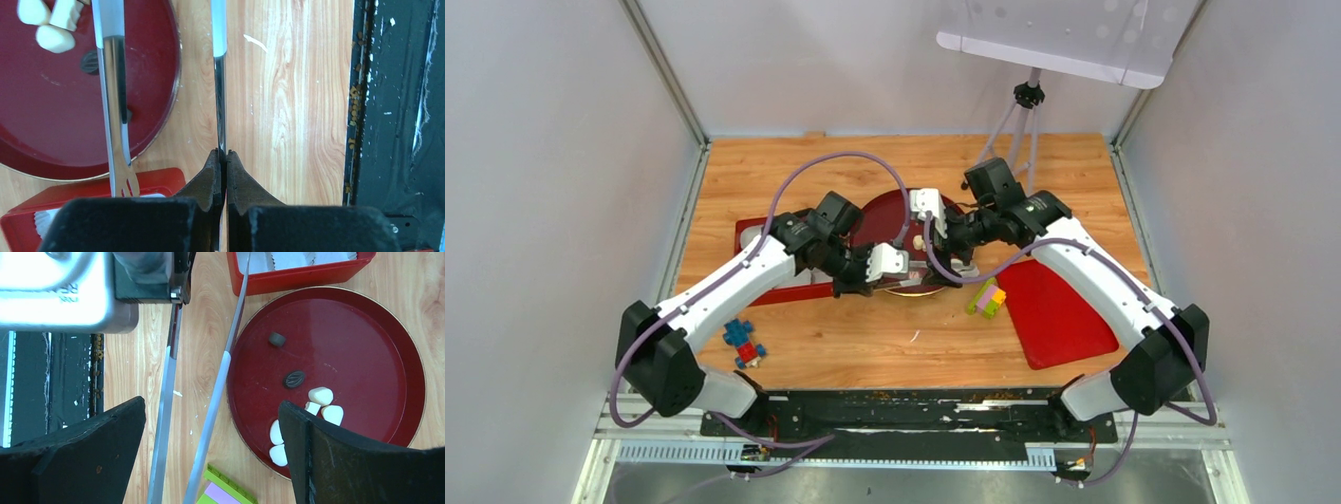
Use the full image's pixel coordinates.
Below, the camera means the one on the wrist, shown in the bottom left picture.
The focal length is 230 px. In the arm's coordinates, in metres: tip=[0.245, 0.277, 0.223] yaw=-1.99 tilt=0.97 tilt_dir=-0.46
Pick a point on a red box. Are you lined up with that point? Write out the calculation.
Red box: pixel (304, 277)
Going straight down, the gripper lands at: (209, 399)
Gap right in the picture ~ 0.139 m
Gap up in the picture ~ 0.178 m
Picture right, in the arm's axes = (cos(yaw), sin(yaw)) = (cos(-1.99), sin(-1.99)) = (-0.407, -0.913)
Picture up, in the arm's axes = (-sin(yaw), cos(yaw)) = (0.913, -0.407)
Move = gap right * picture right + gap up * picture up = 0.139 * (-0.407, -0.913) + 0.178 * (0.913, -0.407) = (0.106, -0.199) m
Target = tip + move = (0.245, 0.277) + (0.106, -0.199) = (0.351, 0.078) m
Length of the move = sqrt(0.106**2 + (-0.199)**2) = 0.225 m
Lined up (within 0.02 m)? 0.225 >= 0.02, so no
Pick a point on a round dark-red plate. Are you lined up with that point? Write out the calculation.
Round dark-red plate: pixel (362, 341)
Going straight down, the gripper lands at: (209, 399)
Gap right in the picture ~ 0.248 m
Gap up in the picture ~ 0.093 m
Picture right, in the arm's axes = (cos(yaw), sin(yaw)) = (cos(-1.99), sin(-1.99)) = (-0.407, -0.913)
Picture up, in the arm's axes = (-sin(yaw), cos(yaw)) = (0.913, -0.407)
Move = gap right * picture right + gap up * picture up = 0.248 * (-0.407, -0.913) + 0.093 * (0.913, -0.407) = (-0.016, -0.264) m
Target = tip + move = (0.245, 0.277) + (-0.016, -0.264) = (0.229, 0.013) m
Length of the move = sqrt((-0.016)**2 + (-0.264)**2) = 0.264 m
Lined up (within 0.02 m)? 0.264 >= 0.02, so no
